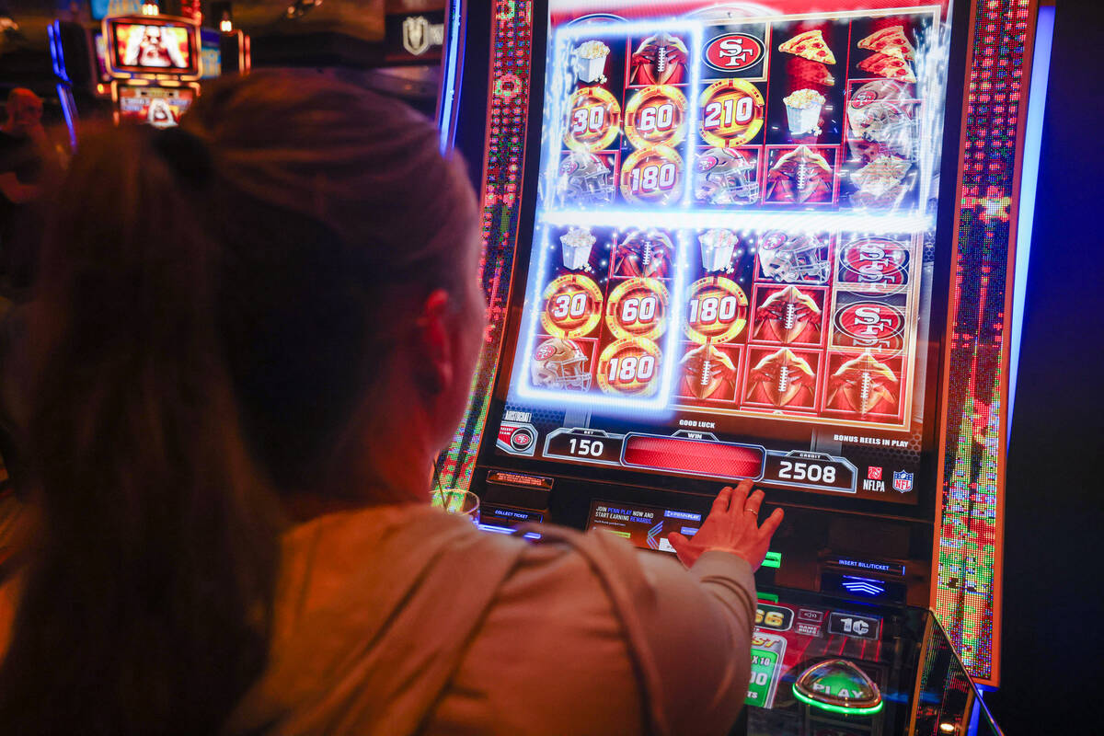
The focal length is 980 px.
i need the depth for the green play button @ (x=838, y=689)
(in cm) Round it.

100

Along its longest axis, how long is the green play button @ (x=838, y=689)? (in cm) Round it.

9

